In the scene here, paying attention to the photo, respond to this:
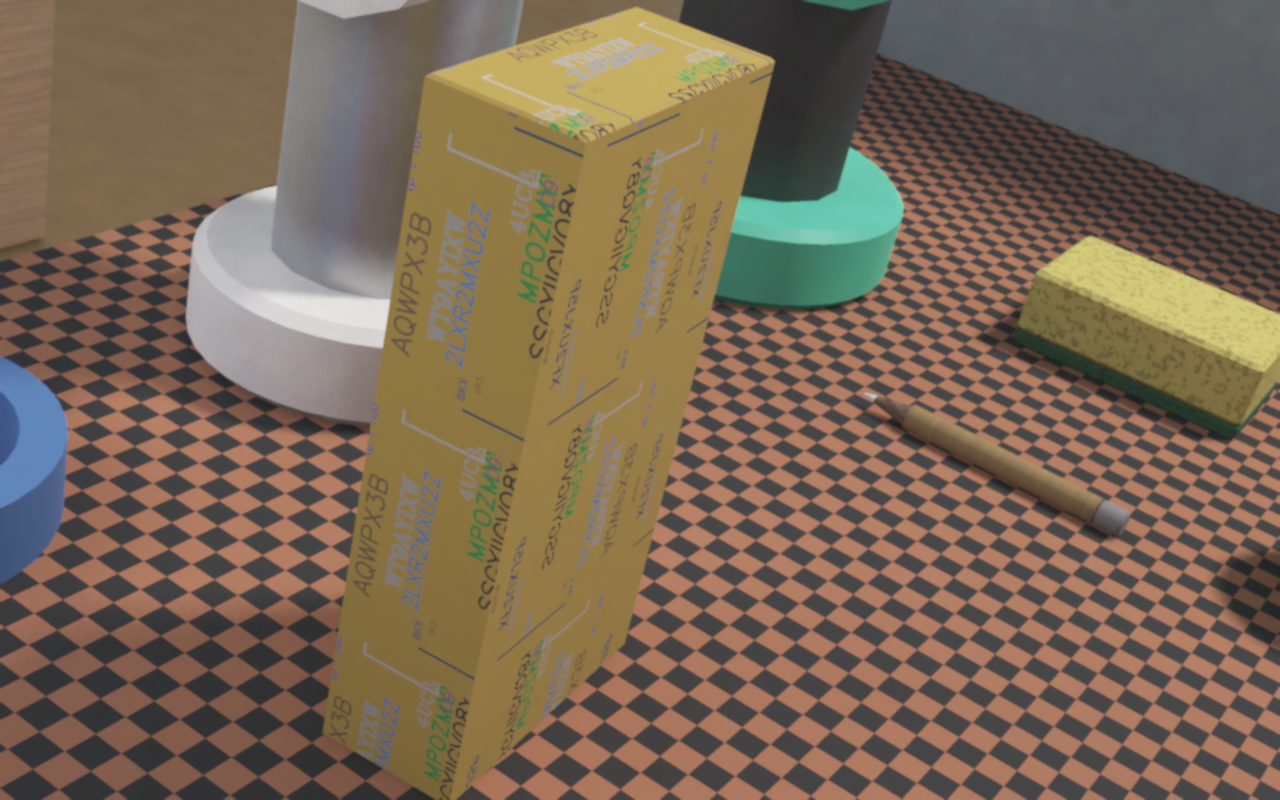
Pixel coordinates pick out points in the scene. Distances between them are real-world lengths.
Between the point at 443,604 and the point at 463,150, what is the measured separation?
105 millimetres

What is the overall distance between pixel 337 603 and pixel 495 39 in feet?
0.58

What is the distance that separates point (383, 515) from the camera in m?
0.38

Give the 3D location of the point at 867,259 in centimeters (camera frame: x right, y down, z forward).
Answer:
(9.1, -5.6, 68.9)

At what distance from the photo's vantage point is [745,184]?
680mm

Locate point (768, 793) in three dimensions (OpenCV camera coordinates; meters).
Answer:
(0.032, 0.099, 0.434)

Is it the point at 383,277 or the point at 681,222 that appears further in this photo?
the point at 383,277

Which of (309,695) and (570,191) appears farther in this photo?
(309,695)

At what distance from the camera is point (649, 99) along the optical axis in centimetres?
35.0

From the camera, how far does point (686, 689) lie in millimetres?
463

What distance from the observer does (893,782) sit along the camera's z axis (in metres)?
0.45

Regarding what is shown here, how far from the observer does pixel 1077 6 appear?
0.94m

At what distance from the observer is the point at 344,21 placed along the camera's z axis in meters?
0.50

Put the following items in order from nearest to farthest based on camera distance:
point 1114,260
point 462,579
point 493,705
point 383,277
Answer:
point 462,579, point 493,705, point 383,277, point 1114,260

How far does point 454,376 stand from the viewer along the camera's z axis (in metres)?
0.36

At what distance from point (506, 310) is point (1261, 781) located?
0.27m

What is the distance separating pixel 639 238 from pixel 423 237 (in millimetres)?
46

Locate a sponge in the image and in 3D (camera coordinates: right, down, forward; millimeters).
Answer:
(1154, 335), at (199, -25, 668)
